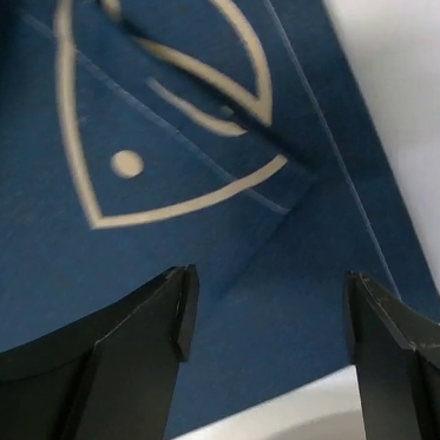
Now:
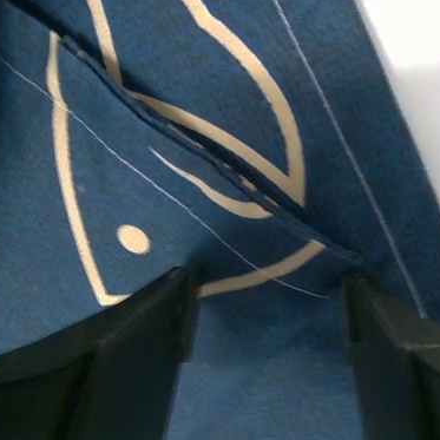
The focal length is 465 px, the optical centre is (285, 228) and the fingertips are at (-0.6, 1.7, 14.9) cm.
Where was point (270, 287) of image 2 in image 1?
[245, 195]
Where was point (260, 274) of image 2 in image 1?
[237, 184]
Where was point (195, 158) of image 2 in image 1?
[186, 88]
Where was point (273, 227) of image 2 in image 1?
[247, 143]
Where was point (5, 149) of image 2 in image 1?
[11, 87]
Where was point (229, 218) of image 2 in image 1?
[211, 137]
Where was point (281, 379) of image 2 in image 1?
[254, 283]
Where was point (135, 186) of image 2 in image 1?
[132, 116]
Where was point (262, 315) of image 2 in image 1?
[241, 219]
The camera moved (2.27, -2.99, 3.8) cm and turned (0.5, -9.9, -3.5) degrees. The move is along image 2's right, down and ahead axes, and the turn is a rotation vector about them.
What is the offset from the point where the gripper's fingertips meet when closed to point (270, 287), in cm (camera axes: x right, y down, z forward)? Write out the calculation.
In image 1: (245, 195)
Lens distortion: small
Corrected for the turn = (245, 195) rotated by (-0.5, 9.9, 3.5) degrees = (327, 199)
Shift in y = 199 - 287 = -88 px
Pixels from centre = 199 - 228 = -29 px
Depth = (focal length * move down - pixels from centre * move ahead) / shift = (465 * (-2.99) - (-29) * 3.8) / (-88) = (-1390.35 - (-110.2)) / (-88) = -1280.15 / (-88) = 14.5 cm
Right of the camera = (x - centre x) * depth / focal length = (270 - 285) * 14.5 / 465 = -0.5 cm
Down from the camera = (y - centre y) * depth / focal length = (287 - 228) * 14.5 / 465 = 1.8 cm
Offset = (right, down, depth) - fingertips = (-0.5, 1.8, 14.5) - (-0.6, 1.7, 14.9) = (0.1, 0.1, -0.4) cm
Between the fingers? yes
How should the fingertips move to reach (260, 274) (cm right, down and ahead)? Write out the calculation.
In image 1: (237, 184)
Lens distortion: small
Corrected for the turn = (237, 184) rotated by (-0.5, 9.9, 3.5) degrees = (320, 188)
Shift in y = 188 - 274 = -86 px
Pixels from centre = 188 - 228 = -40 px
Depth = (focal length * move down - pixels from centre * move ahead) / shift = (465 * (-2.99) - (-40) * 3.8) / (-86) = (-1390.35 - (-152)) / (-86) = -1238.35 / (-86) = 14.4 cm
Right of the camera = (x - centre x) * depth / focal length = (260 - 285) * 14.4 / 465 = -0.8 cm
Down from the camera = (y - centre y) * depth / focal length = (274 - 228) * 14.4 / 465 = 1.4 cm
Offset = (right, down, depth) - fingertips = (-0.8, 1.4, 14.4) - (-0.6, 1.7, 14.9) = (-0.2, -0.3, -0.5) cm
Between the fingers? yes
